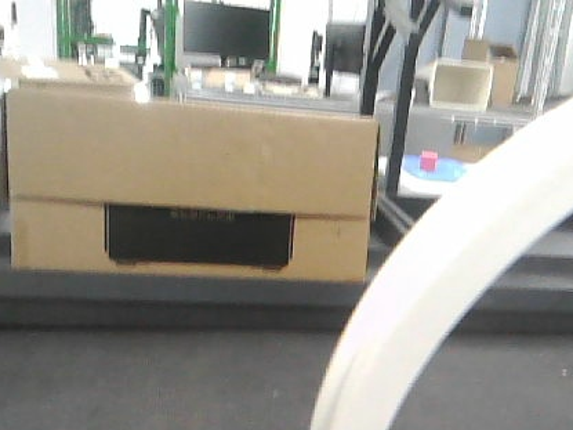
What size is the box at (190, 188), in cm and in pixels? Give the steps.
True size: about 44.6 cm
Edges: (10, 177), (372, 201)
Size in the image = sqrt((372 - 10)^2 + (201 - 177)^2) = 363 px
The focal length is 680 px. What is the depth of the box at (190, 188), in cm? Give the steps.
Depth = focal length * true size / size in the image = 680 * 44.6 / 363 = 83.5 cm
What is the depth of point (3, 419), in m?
0.68
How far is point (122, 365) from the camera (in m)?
0.80
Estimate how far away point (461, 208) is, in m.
0.09
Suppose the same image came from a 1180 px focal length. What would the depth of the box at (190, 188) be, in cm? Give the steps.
Depth = focal length * true size / size in the image = 1180 * 44.6 / 363 = 145.0 cm
